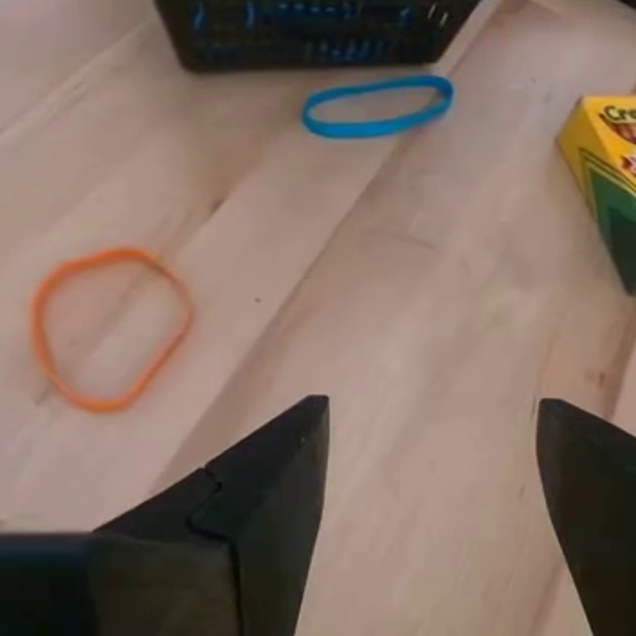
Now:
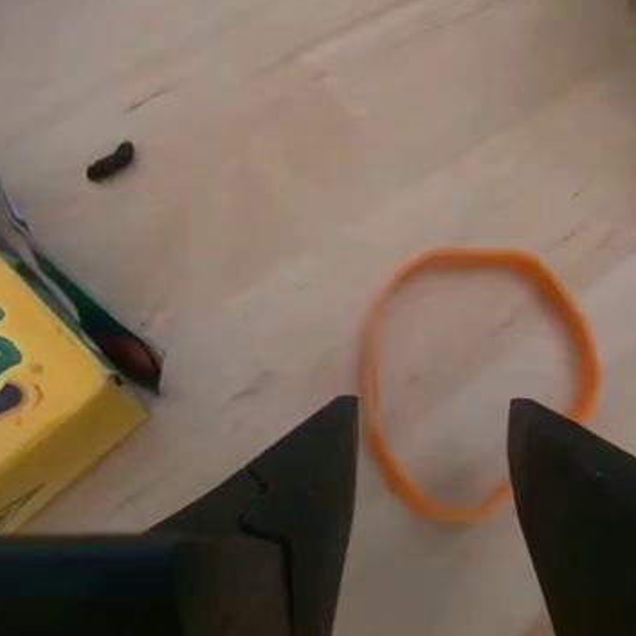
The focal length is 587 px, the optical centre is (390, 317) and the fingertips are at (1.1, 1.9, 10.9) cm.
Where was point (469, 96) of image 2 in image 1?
[74, 163]
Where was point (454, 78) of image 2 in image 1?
[62, 155]
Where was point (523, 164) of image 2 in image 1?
[121, 194]
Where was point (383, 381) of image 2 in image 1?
[55, 351]
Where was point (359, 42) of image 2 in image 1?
out of view
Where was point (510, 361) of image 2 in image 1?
[134, 312]
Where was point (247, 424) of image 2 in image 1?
out of view
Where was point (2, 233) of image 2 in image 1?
out of view
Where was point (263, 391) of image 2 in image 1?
out of view
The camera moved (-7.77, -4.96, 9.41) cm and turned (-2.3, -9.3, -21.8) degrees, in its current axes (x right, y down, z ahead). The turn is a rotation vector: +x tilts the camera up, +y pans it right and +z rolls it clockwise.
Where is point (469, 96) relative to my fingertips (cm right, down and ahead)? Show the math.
Match in image 1: (74, 163)
Lens distortion: small
Corrected for the turn = (74, 163) rotated by (2.3, 9.3, 21.8) degrees = (260, 64)
Shift in x = 260 − 469 = -209 px
Pixels from centre = 260 − 390 = -130 px
Depth = (focal length × move right − pixels from centre × move ahead) ÷ shift = (587 × (-7.77) − (-130) × 9.41) ÷ (-209) = (-4560.99 − (-1223.3)) ÷ (-209) = -3337.69 ÷ (-209) = 16.0 cm
Right of the camera = (x − centre x) × depth ÷ focal length = (469 − 390) × 16.0 ÷ 587 = 2.2 cm
Down from the camera = (y − centre y) × depth ÷ focal length = (96 − 317) × 16.0 ÷ 587 = -6.0 cm
Offset = (right, down, depth) − fingertips = (2.2, -6.0, 16.0) − (1.1, 1.9, 10.9) = (1.1, -7.9, 5.1) cm
Between the fingers? no
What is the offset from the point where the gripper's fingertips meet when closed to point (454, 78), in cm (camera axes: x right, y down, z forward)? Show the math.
Match in image 1: (62, 155)
Lens distortion: small
Corrected for the turn = (62, 155) rotated by (2.3, 9.3, 21.8) degrees = (253, 53)
Shift in x = 253 − 454 = -201 px
Pixels from centre = 253 − 390 = -137 px
Depth = (focal length × move right − pixels from centre × move ahead) ÷ shift = (587 × (-7.77) − (-137) × 9.41) ÷ (-201) = (-4560.99 − (-1289.17)) ÷ (-201) = -3271.82 ÷ (-201) = 16.3 cm
Right of the camera = (x − centre x) × depth ÷ focal length = (454 − 390) × 16.3 ÷ 587 = 1.8 cm
Down from the camera = (y − centre y) × depth ÷ focal length = (78 − 317) × 16.3 ÷ 587 = -6.6 cm
Offset = (right, down, depth) − fingertips = (1.8, -6.6, 16.3) − (1.1, 1.9, 10.9) = (0.7, -8.5, 5.4) cm
Between the fingers? no
